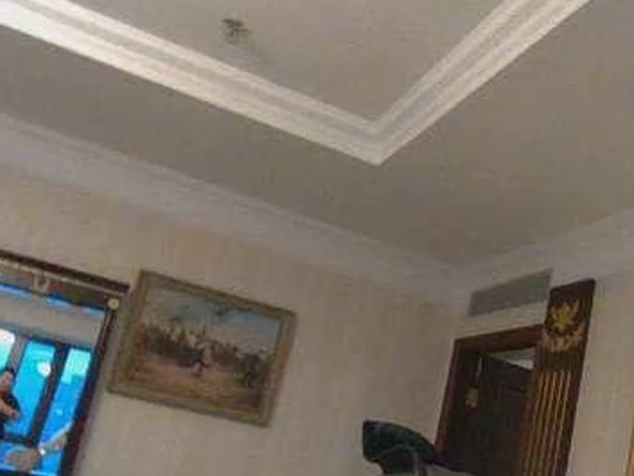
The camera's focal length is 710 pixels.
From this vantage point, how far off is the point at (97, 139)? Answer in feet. 11.2 feet.
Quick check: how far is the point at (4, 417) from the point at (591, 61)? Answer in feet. 8.9 feet.
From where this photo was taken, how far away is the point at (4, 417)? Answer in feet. 10.2 feet.
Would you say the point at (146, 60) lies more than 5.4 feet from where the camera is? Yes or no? Yes.
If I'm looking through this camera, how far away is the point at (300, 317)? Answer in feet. 12.1 feet.
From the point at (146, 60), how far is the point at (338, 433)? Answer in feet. 6.6 feet.
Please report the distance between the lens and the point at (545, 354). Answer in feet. 9.9 feet.
